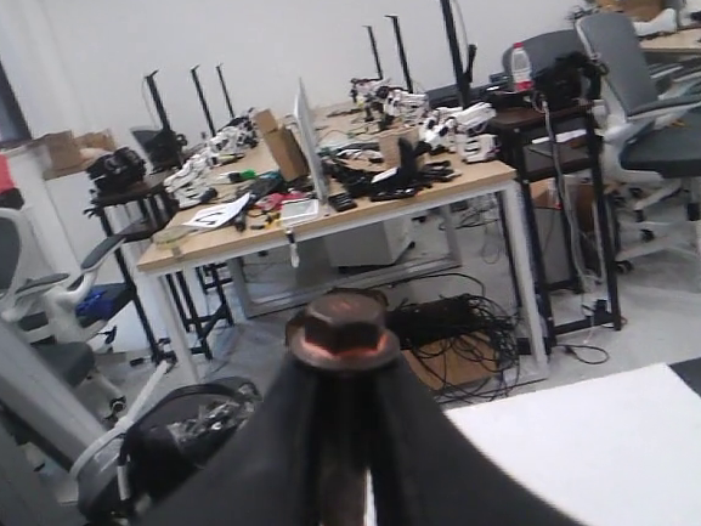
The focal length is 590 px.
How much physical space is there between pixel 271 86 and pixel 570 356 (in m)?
3.381

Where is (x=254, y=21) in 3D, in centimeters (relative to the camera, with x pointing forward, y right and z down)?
(448.3, -73.8, -185.9)

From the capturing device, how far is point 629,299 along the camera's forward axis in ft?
8.031

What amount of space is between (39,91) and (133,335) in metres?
2.596

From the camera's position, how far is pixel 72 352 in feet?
7.391

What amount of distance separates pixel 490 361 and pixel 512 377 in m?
0.097

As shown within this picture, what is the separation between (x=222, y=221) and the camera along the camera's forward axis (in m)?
2.033

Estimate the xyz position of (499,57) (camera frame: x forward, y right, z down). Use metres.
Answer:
(4.639, 1.178, -1.619)

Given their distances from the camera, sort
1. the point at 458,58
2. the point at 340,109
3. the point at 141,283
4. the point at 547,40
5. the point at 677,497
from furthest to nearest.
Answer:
the point at 340,109 > the point at 547,40 > the point at 141,283 > the point at 458,58 > the point at 677,497

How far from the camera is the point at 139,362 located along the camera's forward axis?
9.881 feet

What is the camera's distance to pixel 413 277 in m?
3.182

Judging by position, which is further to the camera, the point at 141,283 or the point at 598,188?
the point at 141,283

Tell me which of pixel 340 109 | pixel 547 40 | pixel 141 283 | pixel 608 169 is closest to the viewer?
pixel 608 169

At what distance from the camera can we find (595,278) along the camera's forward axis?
8.579 ft

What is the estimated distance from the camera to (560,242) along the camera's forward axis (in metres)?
2.539

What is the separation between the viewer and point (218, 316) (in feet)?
10.585

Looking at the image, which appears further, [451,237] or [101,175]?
[451,237]

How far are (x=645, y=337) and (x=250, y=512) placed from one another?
93.72 inches

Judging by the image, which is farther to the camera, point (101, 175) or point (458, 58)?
point (101, 175)

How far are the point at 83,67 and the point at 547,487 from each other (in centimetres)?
494.8

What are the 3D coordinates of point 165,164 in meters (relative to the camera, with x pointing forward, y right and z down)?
(3.239, -1.016, -0.542)

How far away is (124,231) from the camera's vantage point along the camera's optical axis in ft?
8.791

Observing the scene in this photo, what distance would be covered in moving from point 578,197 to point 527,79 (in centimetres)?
71.1
